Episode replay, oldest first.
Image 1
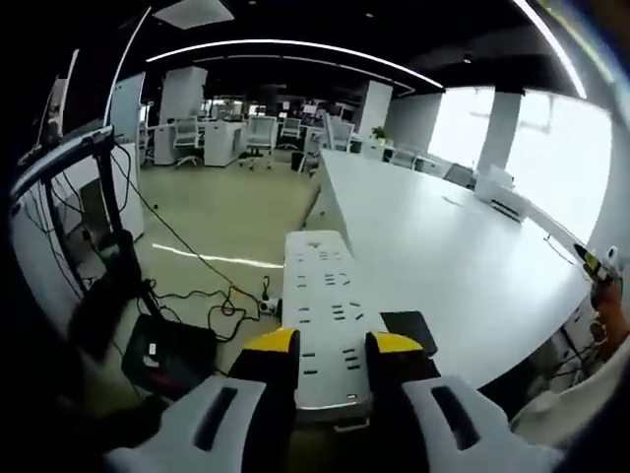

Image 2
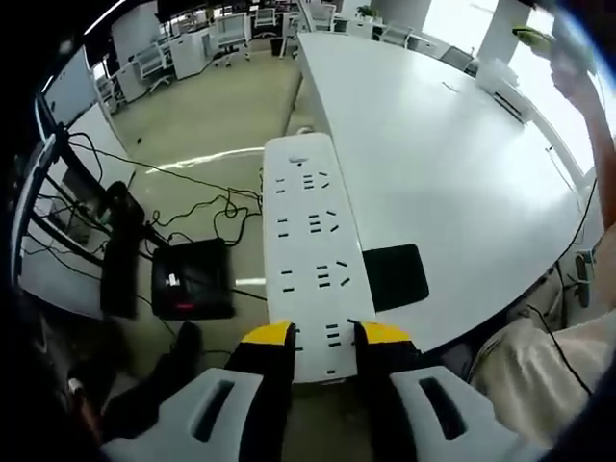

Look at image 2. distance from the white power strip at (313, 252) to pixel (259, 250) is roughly 85.6cm
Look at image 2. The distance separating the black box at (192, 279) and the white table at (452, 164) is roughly 100.3cm.
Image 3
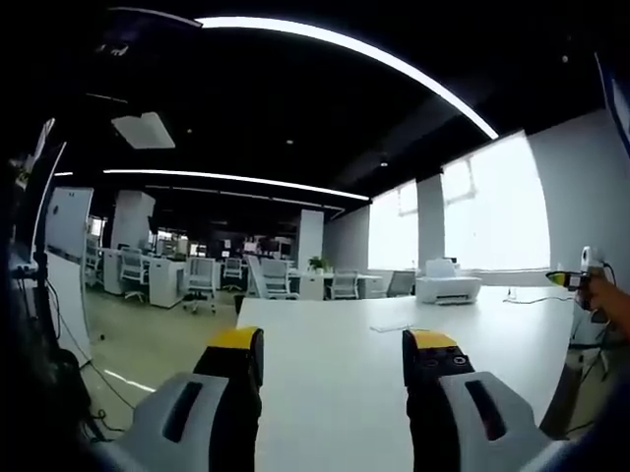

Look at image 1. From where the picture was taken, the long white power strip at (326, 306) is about 13.1cm away.
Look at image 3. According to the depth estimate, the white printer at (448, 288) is 106.9cm from the camera.
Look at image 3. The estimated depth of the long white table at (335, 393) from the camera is 27.0cm.
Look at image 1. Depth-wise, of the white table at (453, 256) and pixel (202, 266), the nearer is the white table at (453, 256).
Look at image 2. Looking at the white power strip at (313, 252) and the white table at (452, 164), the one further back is the white table.
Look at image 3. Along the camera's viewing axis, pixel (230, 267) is 501.2cm out.
